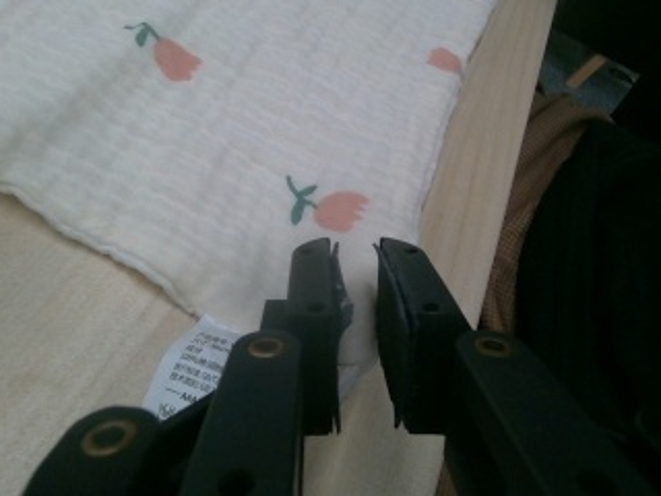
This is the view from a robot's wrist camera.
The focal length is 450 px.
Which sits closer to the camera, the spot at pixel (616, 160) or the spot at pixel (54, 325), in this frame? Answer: The spot at pixel (54, 325) is closer.
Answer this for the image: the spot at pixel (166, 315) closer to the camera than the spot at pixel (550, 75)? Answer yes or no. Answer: yes
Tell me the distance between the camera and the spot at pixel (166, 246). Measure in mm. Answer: Its depth is about 123 mm.
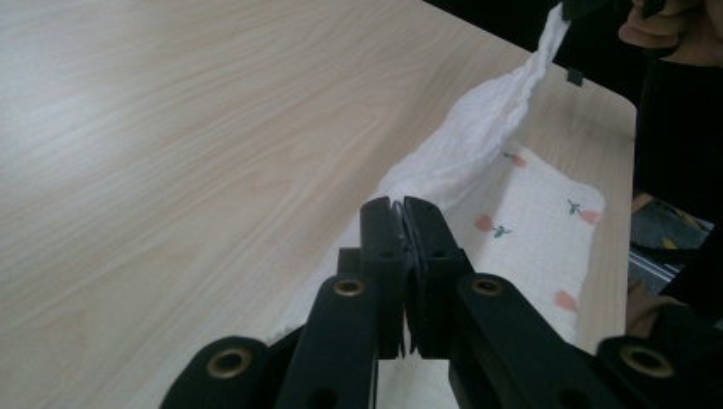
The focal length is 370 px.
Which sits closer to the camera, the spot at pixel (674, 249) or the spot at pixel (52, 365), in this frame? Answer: The spot at pixel (52, 365) is closer.
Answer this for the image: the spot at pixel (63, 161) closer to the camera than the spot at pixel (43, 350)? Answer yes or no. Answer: no
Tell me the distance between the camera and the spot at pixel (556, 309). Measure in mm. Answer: Its depth is about 236 mm.
